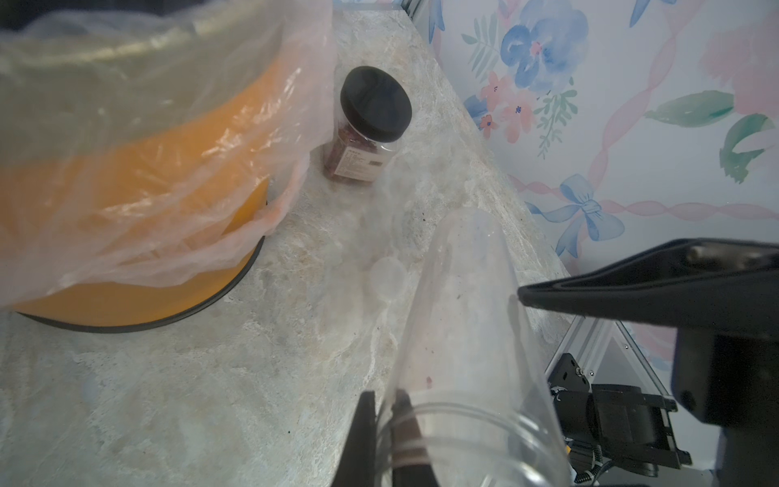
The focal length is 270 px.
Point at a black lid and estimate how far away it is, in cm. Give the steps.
Position in the image: (374, 98)
Edge pixels: (344, 83), (407, 125)
Size in pixels = sqrt((407 - 344)**2 + (125 - 83)**2) = 76 px
Actual size ~ 8.2 cm
Distance from the camera = focal length * actual size / size in pixels = 270 * 8.2 / 76 = 29.1 cm
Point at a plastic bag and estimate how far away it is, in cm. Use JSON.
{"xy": [158, 114], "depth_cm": 7.6}
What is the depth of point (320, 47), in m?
0.12
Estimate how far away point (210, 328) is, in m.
0.27
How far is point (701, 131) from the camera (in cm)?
40.6
